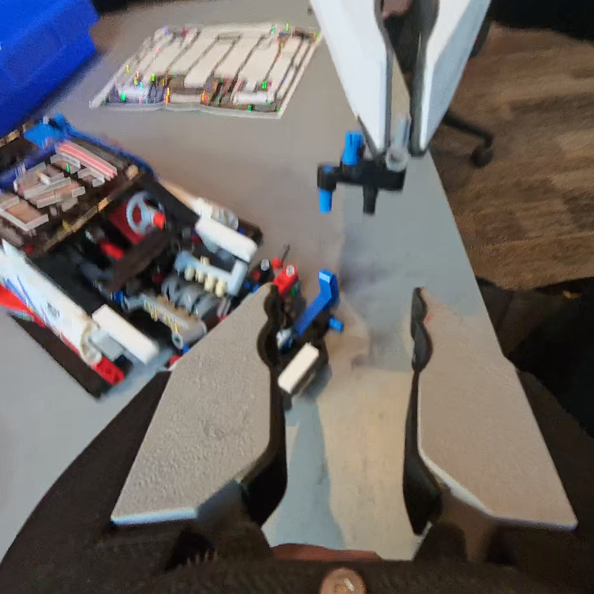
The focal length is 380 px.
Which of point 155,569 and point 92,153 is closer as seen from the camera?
point 155,569

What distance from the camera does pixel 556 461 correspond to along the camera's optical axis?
0.06 m

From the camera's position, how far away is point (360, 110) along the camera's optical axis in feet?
0.42

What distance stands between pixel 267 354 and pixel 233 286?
0.11 meters

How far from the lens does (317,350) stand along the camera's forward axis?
193 millimetres

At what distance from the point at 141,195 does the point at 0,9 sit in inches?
17.47

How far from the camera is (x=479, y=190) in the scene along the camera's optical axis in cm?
119.4

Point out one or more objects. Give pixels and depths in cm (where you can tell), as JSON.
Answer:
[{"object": "glossy plastic lego model", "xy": [78, 254]}, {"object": "smooth matt grey desk", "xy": [236, 165], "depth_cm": 33.8}]

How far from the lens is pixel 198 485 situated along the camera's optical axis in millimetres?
67

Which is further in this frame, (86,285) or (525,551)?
(86,285)

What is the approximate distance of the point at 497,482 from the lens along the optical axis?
0.06m

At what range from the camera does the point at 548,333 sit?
0.24 m

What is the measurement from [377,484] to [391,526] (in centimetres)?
1.9

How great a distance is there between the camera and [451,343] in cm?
9.7

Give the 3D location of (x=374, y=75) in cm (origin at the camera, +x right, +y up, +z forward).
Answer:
(2.5, 6.8, 12.3)

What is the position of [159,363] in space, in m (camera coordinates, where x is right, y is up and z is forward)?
(-0.079, -0.041, 0.239)

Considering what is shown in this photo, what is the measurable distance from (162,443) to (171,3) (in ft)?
2.11
